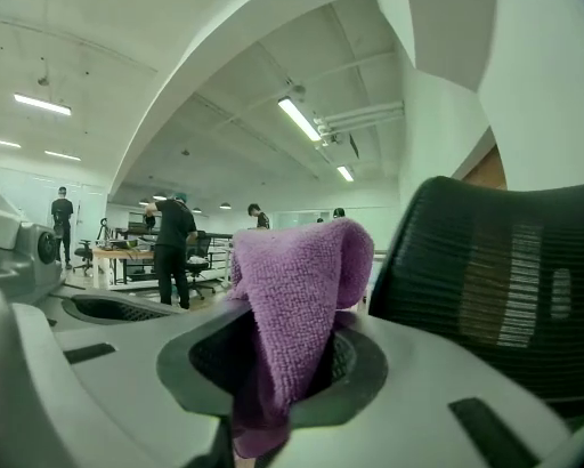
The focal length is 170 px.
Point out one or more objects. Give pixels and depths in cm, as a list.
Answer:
- purple cloth (299, 285): 6.7 cm

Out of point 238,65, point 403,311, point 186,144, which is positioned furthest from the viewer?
point 186,144

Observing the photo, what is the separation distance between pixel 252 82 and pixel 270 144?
170.1 cm

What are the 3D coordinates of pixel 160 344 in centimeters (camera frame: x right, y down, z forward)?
(-4.4, 3.9, 4.4)

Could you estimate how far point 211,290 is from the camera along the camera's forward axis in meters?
2.872

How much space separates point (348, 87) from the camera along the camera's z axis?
1.930 meters

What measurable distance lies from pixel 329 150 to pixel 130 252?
3.720 metres

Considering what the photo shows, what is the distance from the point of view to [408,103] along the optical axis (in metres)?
1.430

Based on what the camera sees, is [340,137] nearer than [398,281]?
No

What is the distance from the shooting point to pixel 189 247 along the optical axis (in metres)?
2.838

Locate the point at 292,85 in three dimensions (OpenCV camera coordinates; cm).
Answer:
(4.0, -193.5, 177.7)

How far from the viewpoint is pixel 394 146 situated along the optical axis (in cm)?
303.9

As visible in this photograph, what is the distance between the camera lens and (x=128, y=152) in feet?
5.648

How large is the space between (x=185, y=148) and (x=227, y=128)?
4.292ft

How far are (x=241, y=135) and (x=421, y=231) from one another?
3970 millimetres

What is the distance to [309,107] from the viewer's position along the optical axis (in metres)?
2.461

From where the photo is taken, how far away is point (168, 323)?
0.194 feet
